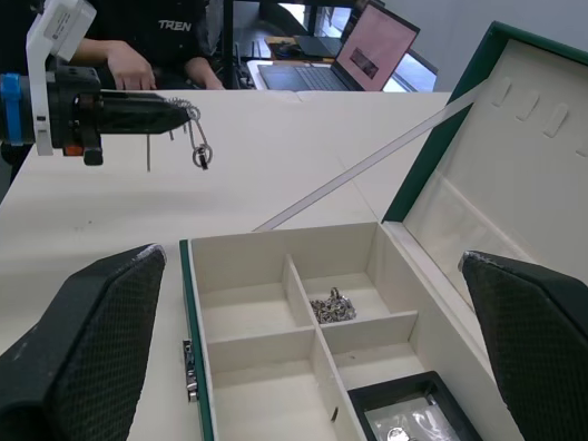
Along the camera's viewing axis, point 557,48 is 27 centimeters out.
From the viewpoint of this photo, point 304,359 is 31 centimeters away.
Measured from the camera, point 447,292 is 31 centimeters away.
Seen from the camera, point 105,327 lies at a depth of 7 centimeters.
From the lens, point 536,335 is about 8 centimeters away.
The range from the camera to point 394,309 is 35 centimeters.
The distance between the camera and point 391,432 comes out to 27 centimeters.
